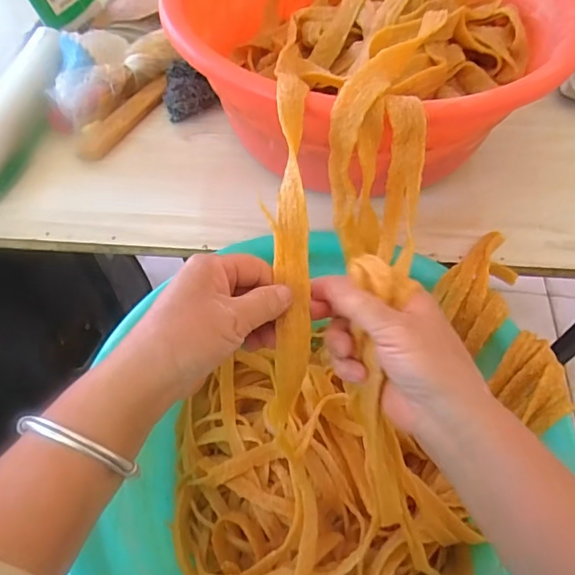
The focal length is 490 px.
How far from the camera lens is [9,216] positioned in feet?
1.782

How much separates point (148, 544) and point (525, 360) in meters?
0.387

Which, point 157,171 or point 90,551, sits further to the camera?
point 157,171

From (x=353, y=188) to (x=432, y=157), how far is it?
0.386 feet

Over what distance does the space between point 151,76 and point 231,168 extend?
0.183 m

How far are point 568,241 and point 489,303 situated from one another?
0.151m

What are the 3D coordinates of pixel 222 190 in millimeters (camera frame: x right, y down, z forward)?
(-82, -122, 618)

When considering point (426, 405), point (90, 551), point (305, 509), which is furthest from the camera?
point (305, 509)

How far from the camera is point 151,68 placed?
66.4 centimetres

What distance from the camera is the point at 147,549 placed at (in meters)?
0.448

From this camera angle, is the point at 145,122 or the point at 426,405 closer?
the point at 426,405

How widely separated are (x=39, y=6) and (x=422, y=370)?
0.730m

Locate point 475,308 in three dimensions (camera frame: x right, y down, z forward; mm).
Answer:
(180, 20, 468)

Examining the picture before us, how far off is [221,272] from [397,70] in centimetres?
27.1

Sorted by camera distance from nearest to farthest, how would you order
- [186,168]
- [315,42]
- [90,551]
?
[90,551] → [315,42] → [186,168]

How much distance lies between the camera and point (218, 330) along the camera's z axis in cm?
28.3

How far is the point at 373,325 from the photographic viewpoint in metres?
0.308

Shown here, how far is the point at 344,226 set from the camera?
1.551 ft

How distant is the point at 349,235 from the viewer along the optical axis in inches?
18.73

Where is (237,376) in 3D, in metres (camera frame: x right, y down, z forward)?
(-0.056, 0.100, 0.546)

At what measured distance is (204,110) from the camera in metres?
0.647

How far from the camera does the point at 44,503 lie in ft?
0.788

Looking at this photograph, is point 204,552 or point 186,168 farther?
point 186,168
